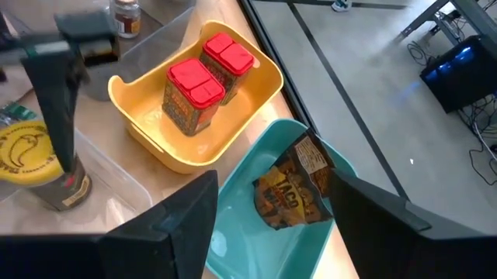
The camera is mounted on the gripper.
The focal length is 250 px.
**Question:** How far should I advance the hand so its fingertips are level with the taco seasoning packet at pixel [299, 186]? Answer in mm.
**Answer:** 132mm

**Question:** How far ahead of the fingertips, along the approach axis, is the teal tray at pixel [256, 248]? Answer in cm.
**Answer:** 15.4cm

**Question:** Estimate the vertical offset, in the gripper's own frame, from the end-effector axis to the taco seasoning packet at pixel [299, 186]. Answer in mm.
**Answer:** 83mm down

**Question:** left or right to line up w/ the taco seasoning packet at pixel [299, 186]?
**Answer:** Right

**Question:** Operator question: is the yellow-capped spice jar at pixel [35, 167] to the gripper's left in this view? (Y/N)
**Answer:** Y

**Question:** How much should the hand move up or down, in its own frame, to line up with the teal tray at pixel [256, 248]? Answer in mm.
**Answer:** 187mm down

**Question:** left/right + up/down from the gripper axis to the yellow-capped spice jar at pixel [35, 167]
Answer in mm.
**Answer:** 162mm to the left; 26mm down

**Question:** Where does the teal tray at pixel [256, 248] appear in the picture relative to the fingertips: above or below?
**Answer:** Below

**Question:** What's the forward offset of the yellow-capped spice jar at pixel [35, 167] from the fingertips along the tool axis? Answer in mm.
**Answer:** 63mm

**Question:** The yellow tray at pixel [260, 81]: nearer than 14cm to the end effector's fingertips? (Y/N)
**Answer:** N

